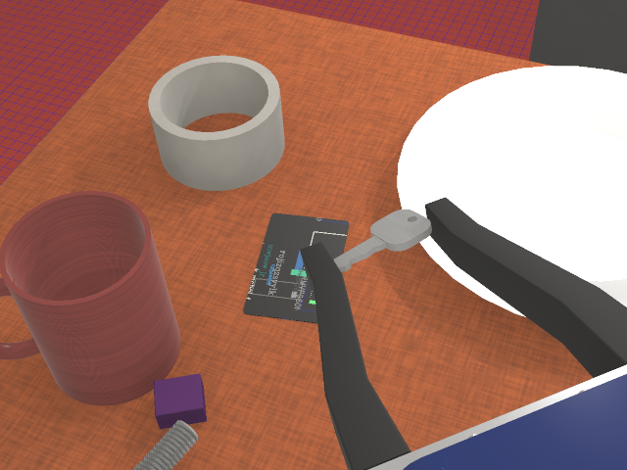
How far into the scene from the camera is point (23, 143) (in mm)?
2063

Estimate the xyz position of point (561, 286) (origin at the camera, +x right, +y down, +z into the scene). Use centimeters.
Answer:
(8.1, 1.7, 28.2)

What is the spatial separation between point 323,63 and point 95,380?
338 mm

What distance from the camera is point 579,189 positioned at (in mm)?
586

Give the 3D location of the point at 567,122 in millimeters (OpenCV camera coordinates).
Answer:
(185, -82, 628)

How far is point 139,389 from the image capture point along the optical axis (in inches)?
19.41

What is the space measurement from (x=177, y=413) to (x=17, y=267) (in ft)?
0.386

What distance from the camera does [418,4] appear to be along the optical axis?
237.0 centimetres

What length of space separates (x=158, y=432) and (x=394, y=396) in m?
0.135

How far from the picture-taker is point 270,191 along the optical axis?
604 mm

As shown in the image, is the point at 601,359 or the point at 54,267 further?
the point at 54,267

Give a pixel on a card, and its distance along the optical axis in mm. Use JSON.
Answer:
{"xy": [285, 268], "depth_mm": 555}

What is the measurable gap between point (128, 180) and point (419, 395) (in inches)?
10.44

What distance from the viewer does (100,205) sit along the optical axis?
47.9 centimetres

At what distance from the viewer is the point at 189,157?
1.922ft

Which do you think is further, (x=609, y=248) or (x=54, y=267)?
(x=609, y=248)

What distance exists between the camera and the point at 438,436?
1.552ft

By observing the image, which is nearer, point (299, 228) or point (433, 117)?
point (299, 228)
